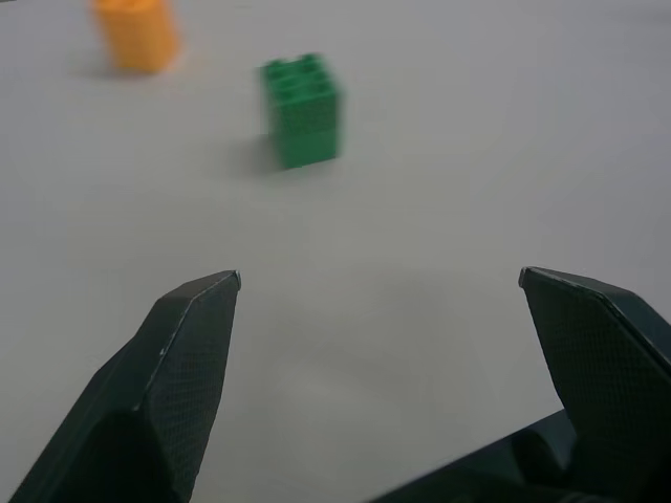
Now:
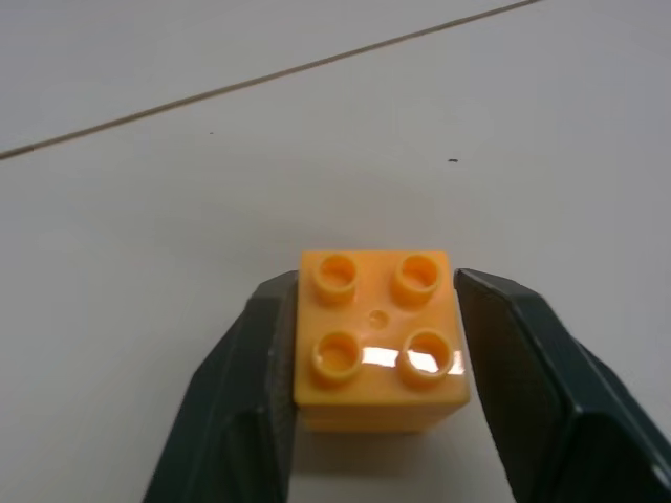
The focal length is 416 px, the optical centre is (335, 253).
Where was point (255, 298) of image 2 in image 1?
on the gripper
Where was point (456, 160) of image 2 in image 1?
out of view
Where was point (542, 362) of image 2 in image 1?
on the gripper
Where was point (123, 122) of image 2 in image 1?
out of view
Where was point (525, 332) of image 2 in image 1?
on the gripper
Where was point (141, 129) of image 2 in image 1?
out of view
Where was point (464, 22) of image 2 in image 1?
out of view
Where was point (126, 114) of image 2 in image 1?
out of view
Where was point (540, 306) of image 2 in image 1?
on the gripper
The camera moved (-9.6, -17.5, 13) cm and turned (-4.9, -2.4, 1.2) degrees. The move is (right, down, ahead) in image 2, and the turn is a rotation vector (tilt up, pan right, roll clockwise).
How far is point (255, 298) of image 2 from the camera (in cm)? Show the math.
Same point in image 1: it moves with the camera, so can't triangulate
Depth: about 8.2 cm
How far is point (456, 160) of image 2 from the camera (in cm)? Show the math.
Same point in image 1: out of view, so can't triangulate
Depth: about 15.0 cm
